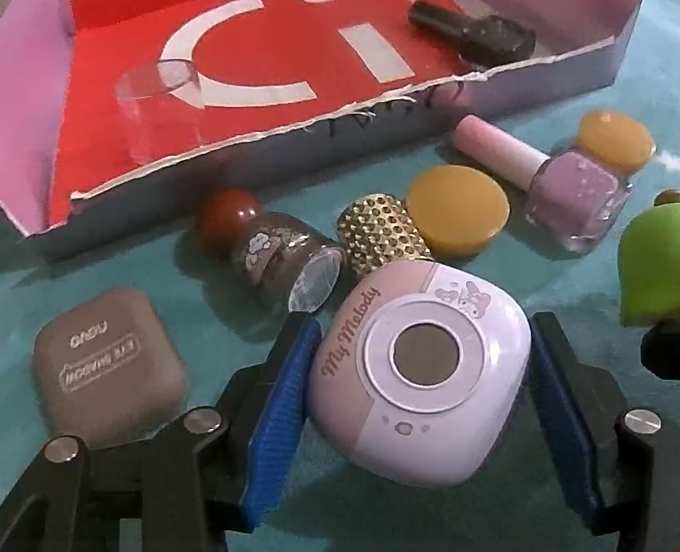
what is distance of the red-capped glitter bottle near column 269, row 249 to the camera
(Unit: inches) about 5.9 in
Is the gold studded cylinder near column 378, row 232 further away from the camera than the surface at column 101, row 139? no
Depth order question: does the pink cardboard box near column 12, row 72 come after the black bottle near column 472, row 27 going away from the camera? no
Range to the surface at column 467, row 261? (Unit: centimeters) about 17.5 cm
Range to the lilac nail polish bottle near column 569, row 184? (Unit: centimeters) about 17.0 cm
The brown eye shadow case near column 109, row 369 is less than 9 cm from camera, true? no
